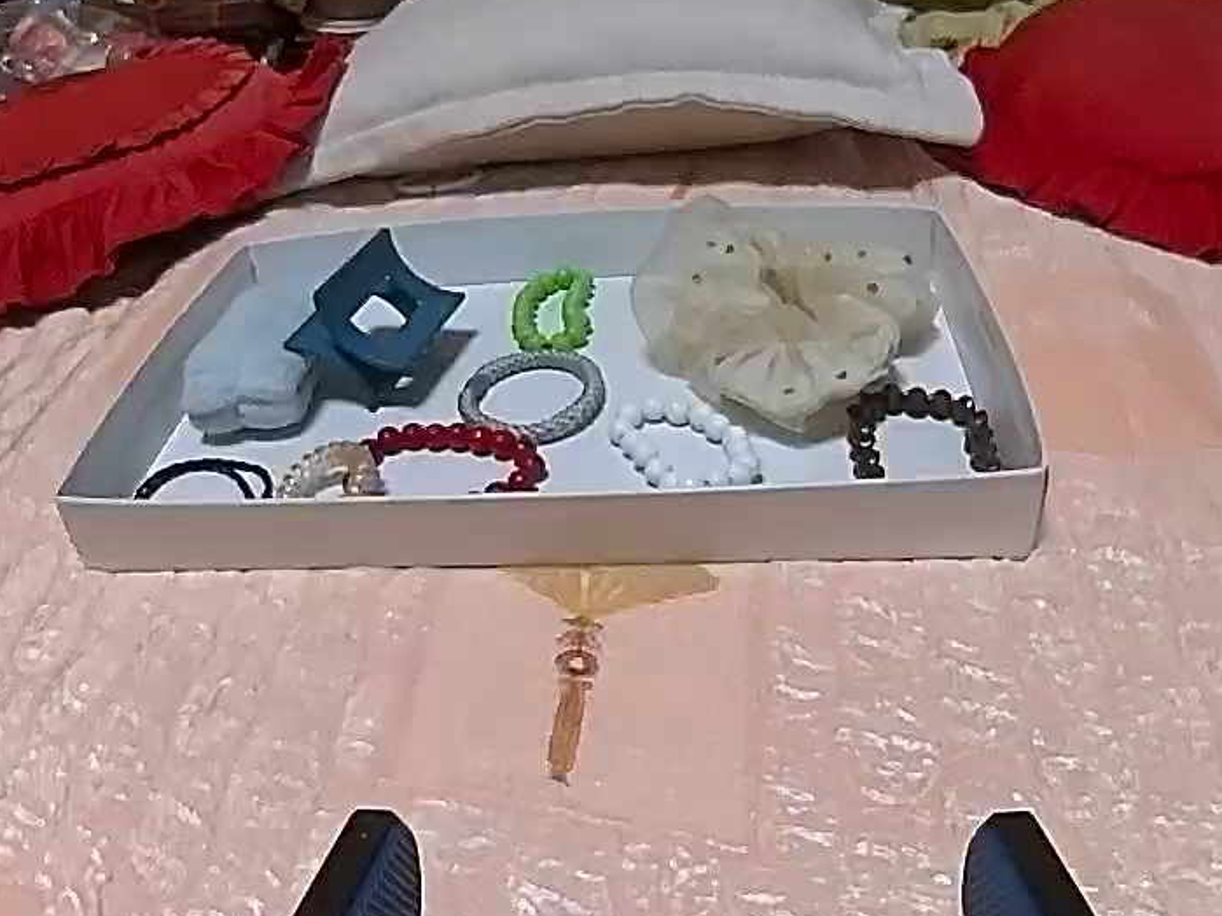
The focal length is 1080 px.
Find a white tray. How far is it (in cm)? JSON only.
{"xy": [541, 527], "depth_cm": 33.8}
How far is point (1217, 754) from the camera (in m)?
0.271
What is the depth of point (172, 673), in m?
0.315
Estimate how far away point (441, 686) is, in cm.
30.9
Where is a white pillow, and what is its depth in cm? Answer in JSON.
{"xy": [640, 49], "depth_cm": 54.5}
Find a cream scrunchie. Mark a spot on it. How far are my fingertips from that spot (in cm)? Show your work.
Where the fingertips would meet: pixel (682, 857), depth ≈ 12.9 cm
Cream scrunchie: pixel (782, 310), depth ≈ 40.3 cm
Forward = object depth - fingertip depth = 40.3 - 12.9 = 27.4 cm
Right of the fingertips ≈ 4.0 cm
Down from the fingertips ≈ -13.2 cm
Total distance = √(forward² + right² + down²) = √(27.4² + 4.0² + (-13.2)²) = 30.7 cm
